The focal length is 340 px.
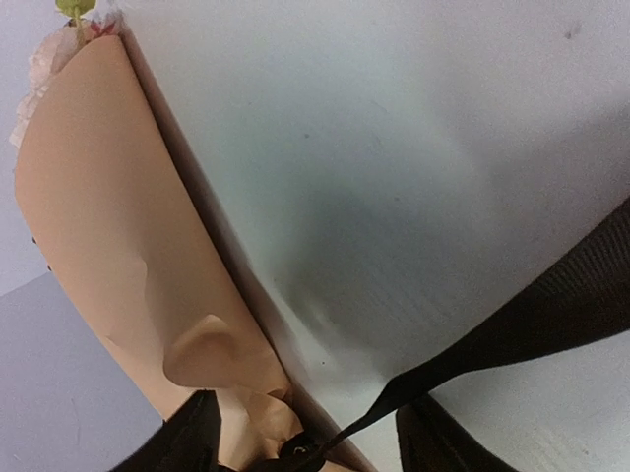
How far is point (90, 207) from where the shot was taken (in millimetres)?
123

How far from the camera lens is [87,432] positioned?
20.41 inches

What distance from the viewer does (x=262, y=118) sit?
95 millimetres

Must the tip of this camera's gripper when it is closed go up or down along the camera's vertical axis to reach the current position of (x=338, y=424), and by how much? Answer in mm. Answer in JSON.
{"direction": "down", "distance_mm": 40}

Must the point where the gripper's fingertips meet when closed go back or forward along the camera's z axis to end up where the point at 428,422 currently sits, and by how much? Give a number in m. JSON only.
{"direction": "back", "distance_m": 0.019}

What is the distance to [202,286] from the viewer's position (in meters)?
0.133

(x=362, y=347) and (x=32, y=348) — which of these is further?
(x=32, y=348)

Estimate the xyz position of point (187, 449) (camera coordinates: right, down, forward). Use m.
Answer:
(-0.031, 0.055, 0.071)

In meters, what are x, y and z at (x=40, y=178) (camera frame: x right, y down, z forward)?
(-0.126, -0.027, 0.124)

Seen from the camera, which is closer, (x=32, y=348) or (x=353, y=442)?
(x=353, y=442)

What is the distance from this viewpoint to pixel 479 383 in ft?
0.238

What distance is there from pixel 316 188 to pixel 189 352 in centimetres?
8.1

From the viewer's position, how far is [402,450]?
9.2cm

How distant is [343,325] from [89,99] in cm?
15.0

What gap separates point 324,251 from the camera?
9.9 centimetres

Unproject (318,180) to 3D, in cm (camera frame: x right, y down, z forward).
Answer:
(0.3, -1.5, 8.8)

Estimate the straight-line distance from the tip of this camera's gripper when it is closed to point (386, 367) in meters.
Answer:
0.025

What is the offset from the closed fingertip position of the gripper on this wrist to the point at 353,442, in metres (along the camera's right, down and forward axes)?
(0.020, 0.050, 0.051)

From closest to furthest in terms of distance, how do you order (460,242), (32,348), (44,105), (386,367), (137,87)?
(460,242)
(386,367)
(44,105)
(137,87)
(32,348)

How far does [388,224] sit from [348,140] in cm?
2.1

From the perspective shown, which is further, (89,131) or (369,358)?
(89,131)

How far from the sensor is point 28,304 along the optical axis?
618 millimetres

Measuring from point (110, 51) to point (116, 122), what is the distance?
0.050 metres

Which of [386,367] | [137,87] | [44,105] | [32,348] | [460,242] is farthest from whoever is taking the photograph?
[32,348]

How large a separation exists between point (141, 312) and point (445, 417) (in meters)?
0.113

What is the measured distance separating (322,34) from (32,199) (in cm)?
15.1

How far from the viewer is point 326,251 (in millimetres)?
99
